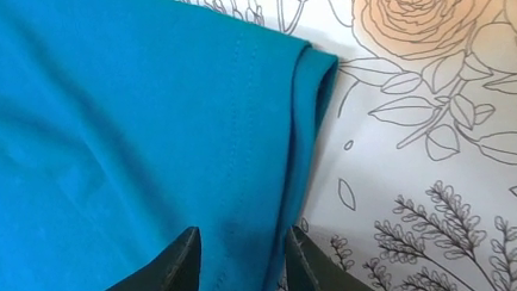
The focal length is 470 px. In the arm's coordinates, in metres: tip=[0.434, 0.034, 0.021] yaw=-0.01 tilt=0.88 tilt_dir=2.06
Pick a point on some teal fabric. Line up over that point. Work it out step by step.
Teal fabric: pixel (62, 117)
Going straight down, the gripper lands at: (253, 232)
Error right in the picture ~ -0.093 m
Error up in the picture ~ 0.037 m
Picture right, in the arm's axes = (cos(yaw), sin(yaw)) = (cos(-0.01), sin(-0.01)) = (1.000, -0.010)
Picture up, in the arm's axes = (-sin(yaw), cos(yaw)) = (0.010, 1.000)
Move = error right * picture right + error up * picture up = -0.093 * (1.000, -0.010) + 0.037 * (0.010, 1.000) = (-0.093, 0.038) m
Target = tip + move = (0.434, 0.034) + (-0.093, 0.038) = (0.341, 0.072) m
Length of the move = sqrt((-0.093)**2 + 0.038**2) = 0.100 m
Lined up before the move (within 0.02 m)? 0.100 >= 0.02, so no
